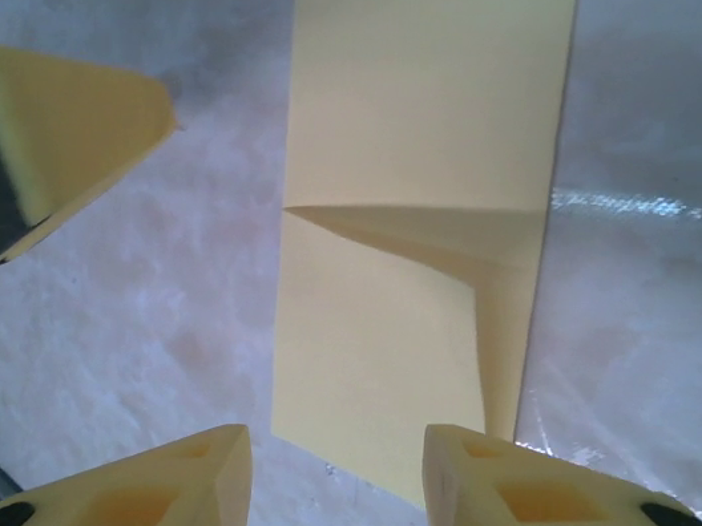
* **range to the paper @ column 430, row 126:** 0.16 m.
* **the spot at column 132, row 205 z-depth:** 0.25 m.
* **the paper @ column 430, row 126 to the spot at column 161, row 39 dist:** 0.14 m.
* **nearest pick (the spot at column 390, row 326, the spot at column 161, row 39):** The spot at column 390, row 326.
* **straight-line distance the spot at column 132, row 205 to the spot at column 64, row 331:** 0.11 m.
